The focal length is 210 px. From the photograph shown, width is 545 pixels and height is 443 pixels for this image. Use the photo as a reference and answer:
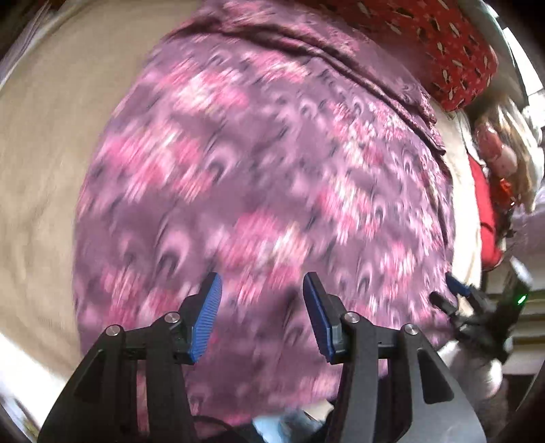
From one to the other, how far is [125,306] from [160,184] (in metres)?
0.078

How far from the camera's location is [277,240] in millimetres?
134

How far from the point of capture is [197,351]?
0.226 ft

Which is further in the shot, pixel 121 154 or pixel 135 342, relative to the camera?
pixel 121 154

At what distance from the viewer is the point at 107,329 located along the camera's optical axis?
63 millimetres

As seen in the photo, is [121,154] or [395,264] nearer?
[121,154]

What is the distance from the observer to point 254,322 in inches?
4.86

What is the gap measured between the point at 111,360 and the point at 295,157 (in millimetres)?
158

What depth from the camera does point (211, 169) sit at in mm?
128

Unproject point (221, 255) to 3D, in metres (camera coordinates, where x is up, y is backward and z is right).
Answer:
(-0.019, -0.122, -0.022)

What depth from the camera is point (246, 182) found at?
134mm

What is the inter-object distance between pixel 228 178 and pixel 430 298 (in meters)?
0.275

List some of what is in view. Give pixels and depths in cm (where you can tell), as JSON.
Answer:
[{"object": "bed", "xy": [44, 164]}, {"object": "purple-and-pink printed cloth", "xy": [266, 177], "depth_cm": 13.8}]

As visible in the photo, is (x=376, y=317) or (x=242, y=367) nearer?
(x=242, y=367)

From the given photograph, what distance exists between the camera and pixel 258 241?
0.130 meters

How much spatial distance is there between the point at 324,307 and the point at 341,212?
88mm

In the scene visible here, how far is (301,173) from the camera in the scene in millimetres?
146

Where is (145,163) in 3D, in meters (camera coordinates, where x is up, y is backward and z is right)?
(0.037, -0.114, -0.071)
